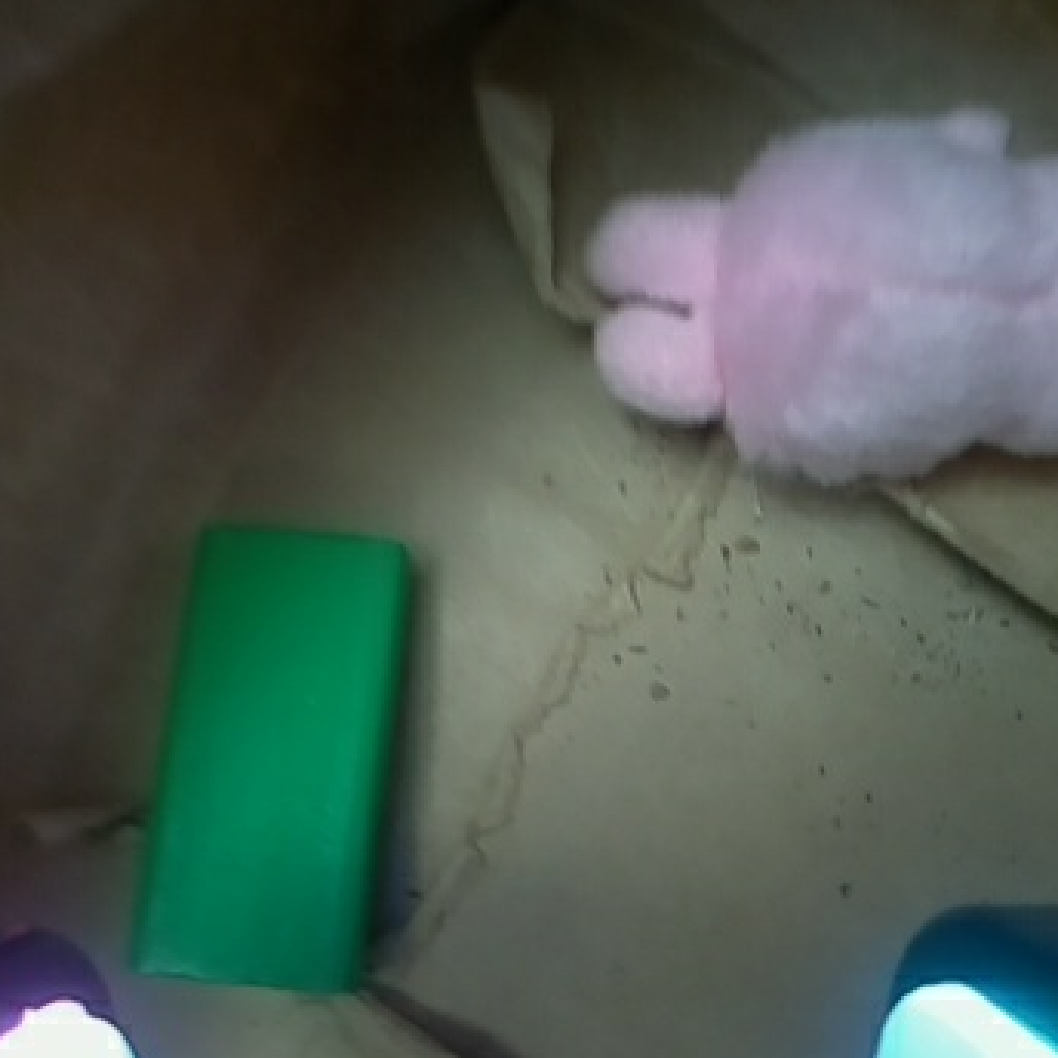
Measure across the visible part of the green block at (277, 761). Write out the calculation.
True span: about 6.3 cm
Endpoints: (247, 985), (308, 534)
Apparent span = sqrt((308 - 247)^2 + (985 - 534)^2) = 455 px
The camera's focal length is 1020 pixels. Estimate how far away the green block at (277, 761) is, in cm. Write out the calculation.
Distance = focal length * true span / apparent span = 1020 * 6.3 / 455 = 14.1 cm
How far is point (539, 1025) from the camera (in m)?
0.15
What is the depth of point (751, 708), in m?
0.15
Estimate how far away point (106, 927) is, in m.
0.16
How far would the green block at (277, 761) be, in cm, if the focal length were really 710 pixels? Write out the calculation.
Distance = focal length * true span / apparent span = 710 * 6.3 / 455 = 9.8 cm
